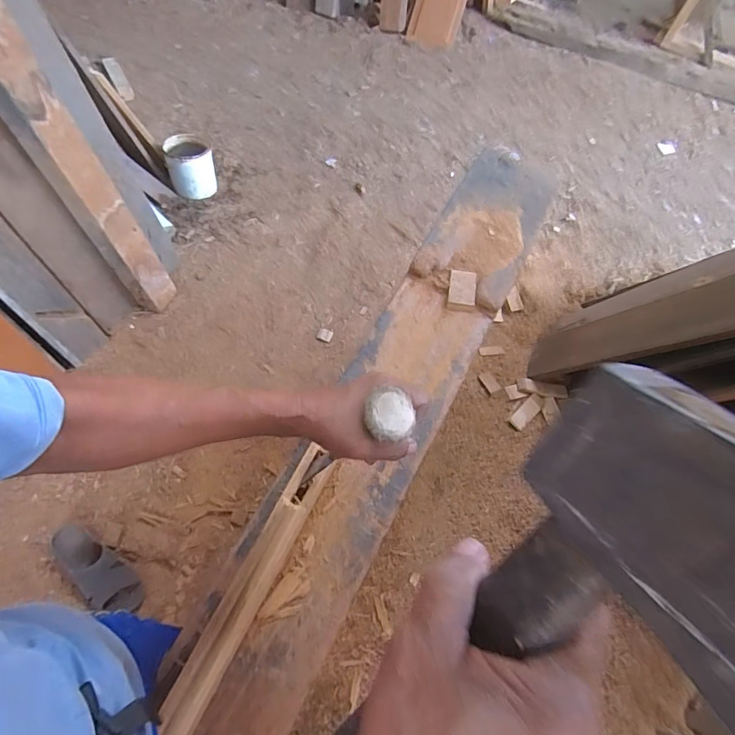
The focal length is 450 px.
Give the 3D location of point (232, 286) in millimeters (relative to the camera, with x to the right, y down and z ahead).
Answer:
(-488, -294, 1625)

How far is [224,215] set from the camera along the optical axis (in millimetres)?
1820

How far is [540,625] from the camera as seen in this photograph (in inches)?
7.02

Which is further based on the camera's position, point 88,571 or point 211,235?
point 211,235

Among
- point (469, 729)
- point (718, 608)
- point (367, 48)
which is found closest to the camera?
point (718, 608)

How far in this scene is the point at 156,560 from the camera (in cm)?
121.0

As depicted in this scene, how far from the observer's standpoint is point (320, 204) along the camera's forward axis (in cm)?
191.4

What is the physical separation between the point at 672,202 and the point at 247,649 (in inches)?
93.49

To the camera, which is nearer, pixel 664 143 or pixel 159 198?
pixel 159 198

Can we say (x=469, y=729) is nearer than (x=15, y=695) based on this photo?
Yes

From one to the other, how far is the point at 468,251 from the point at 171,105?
2.010 m

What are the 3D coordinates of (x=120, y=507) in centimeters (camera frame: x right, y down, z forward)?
(-68.7, 39.1, 124.6)

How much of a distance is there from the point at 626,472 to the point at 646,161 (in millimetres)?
2569

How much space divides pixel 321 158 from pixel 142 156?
74.5 cm

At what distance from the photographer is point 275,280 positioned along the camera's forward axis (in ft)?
5.592

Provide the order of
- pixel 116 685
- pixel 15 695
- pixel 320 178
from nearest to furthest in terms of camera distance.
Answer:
pixel 15 695 < pixel 116 685 < pixel 320 178

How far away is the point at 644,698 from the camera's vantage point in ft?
2.646

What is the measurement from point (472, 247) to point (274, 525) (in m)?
0.616

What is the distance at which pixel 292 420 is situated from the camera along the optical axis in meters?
0.395

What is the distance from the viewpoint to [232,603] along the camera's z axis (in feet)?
1.628

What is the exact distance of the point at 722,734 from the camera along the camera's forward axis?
70.4 centimetres

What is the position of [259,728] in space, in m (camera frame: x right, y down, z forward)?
(-0.130, 0.435, 0.540)

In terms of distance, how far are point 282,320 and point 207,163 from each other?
73.0 cm
